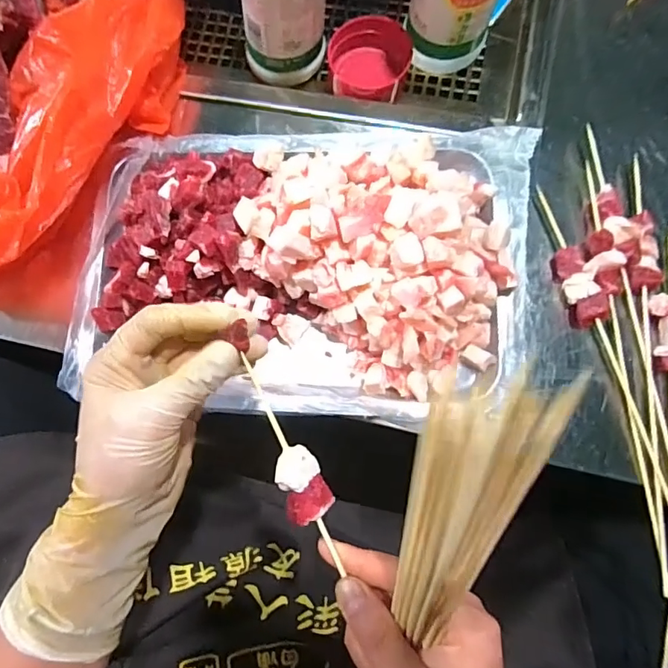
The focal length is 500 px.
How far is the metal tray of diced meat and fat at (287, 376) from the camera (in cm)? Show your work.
Edges: (78, 277), (527, 277)
Real size ≈ 30.9 cm
Size in the image = 527 − 78 = 449 px
Distance = focal length × real size / size in the image = 500 × 30.9 / 449 = 34.4 cm
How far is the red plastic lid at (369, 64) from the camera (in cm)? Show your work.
Edges: (369, 15), (369, 101)
Real size ≈ 7.0 cm
Size in the image = 101 − 15 = 86 px
Distance = focal length × real size / size in the image = 500 × 7.0 / 86 = 40.7 cm
